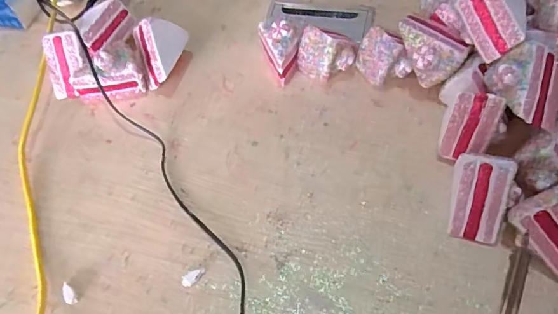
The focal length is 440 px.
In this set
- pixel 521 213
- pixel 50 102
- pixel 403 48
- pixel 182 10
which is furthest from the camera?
pixel 182 10

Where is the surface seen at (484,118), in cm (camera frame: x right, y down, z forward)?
(21.9, -4.1, 46.8)

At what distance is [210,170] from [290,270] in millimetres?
157

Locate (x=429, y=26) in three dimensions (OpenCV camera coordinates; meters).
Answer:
(0.183, -0.158, 0.531)

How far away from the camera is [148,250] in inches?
19.18

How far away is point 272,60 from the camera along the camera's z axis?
0.577m

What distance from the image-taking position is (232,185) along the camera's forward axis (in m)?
0.523

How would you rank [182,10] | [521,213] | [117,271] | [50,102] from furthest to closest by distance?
[182,10], [50,102], [117,271], [521,213]

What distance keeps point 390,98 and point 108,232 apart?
15.08 inches

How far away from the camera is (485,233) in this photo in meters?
0.455

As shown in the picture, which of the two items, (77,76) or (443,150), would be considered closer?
(443,150)

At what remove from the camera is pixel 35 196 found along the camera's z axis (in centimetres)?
53.2

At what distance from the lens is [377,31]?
0.558 m

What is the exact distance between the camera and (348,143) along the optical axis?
1.777ft

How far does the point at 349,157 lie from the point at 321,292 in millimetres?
166

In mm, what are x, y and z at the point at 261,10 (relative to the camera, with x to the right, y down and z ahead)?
(-27, -230, 689)

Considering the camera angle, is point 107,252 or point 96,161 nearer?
point 107,252

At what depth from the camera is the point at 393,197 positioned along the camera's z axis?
1.650 ft

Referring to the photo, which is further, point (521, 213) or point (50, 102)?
point (50, 102)

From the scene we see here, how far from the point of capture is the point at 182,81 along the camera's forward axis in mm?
620

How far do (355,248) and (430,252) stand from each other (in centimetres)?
7.9

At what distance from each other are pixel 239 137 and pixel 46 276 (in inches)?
10.53

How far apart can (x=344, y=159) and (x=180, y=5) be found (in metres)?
0.391
